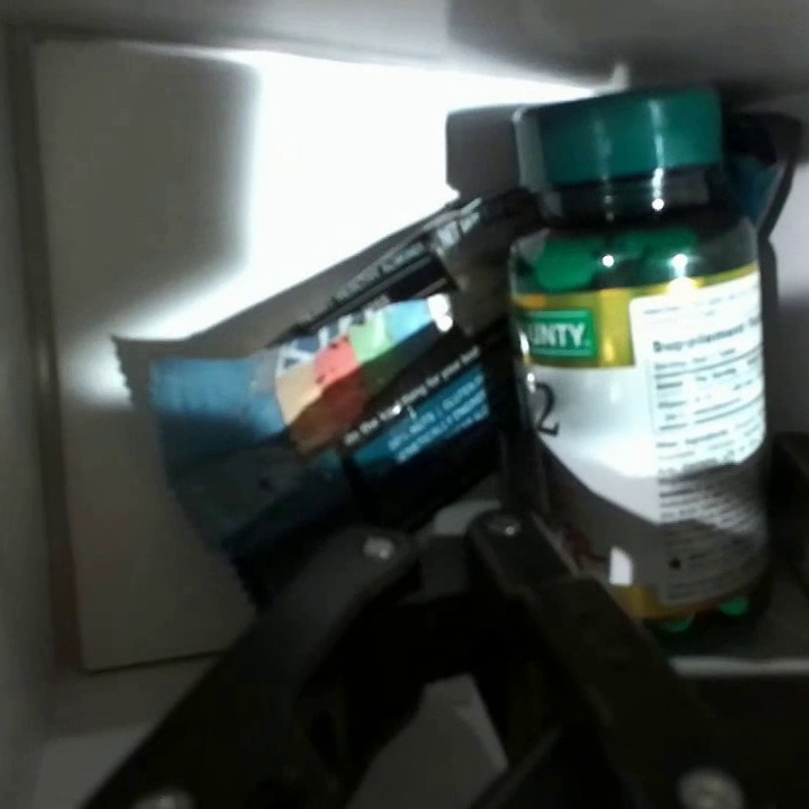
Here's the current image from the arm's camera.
**Estimate the bottle at 634,267's real width, not how big it looks in the image.**
1.8 inches

**Along whichever side is longest, how long is the bottle at 634,267?**
3.7 inches

**For this image, determine the depth of the bottle at 634,267.**
5.5 inches

